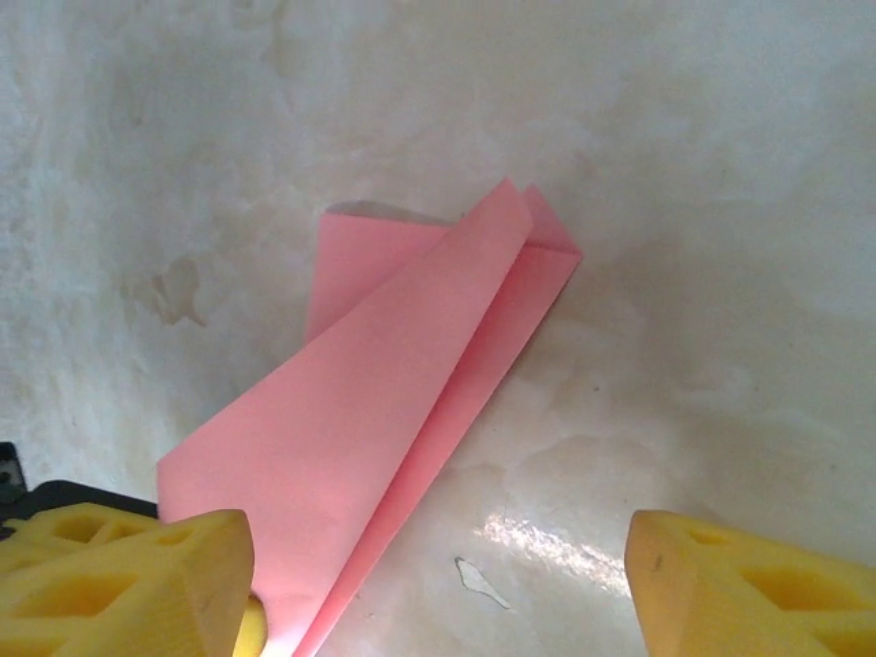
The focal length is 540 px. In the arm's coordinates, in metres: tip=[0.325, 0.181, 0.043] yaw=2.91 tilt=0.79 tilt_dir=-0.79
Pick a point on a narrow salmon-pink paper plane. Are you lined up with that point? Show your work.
Narrow salmon-pink paper plane: at (479, 279)
Going straight down, the gripper lands at: (537, 486)
Offset right in the picture ≈ -0.012 m
Offset up in the picture ≈ 0.046 m
Picture right, in the arm's axes = (cos(yaw), sin(yaw)) = (cos(2.91), sin(2.91)) = (-0.973, 0.230)
Picture up, in the arm's axes = (-sin(yaw), cos(yaw)) = (-0.230, -0.973)
Move = offset right × picture right + offset up × picture up = -0.012 × (-0.973, 0.230) + 0.046 × (-0.230, -0.973) = (0.001, -0.048) m
Target = tip + move = (0.325, 0.181) + (0.001, -0.048) = (0.326, 0.133) m
Length of the move = √(0.001² + (-0.048)²) = 0.048 m
Lined up (within 0.02 m)? 0.048 ≥ 0.02, so no
